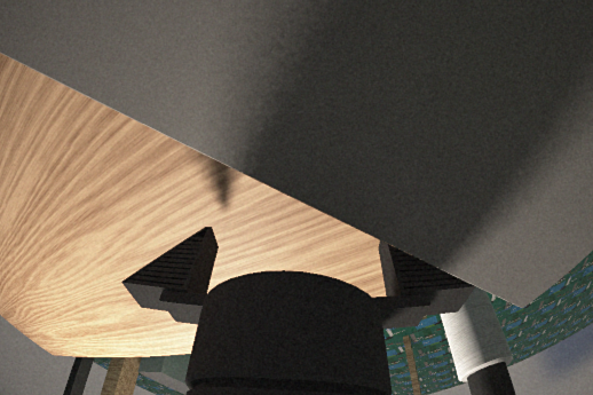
<question>How far forward is the surface at <161, 140>, measured from the fingertips along where the gripper points? Measure in mm.</question>
<answer>13 mm</answer>
<question>How far is the box at <390, 111> laterally from where the fingertips are? Measure in mm.</question>
<answer>Right: 27 mm</answer>
<question>Is the surface at <60, 187> positioned to the left or right of the gripper in this frame?</question>
<answer>Left</answer>
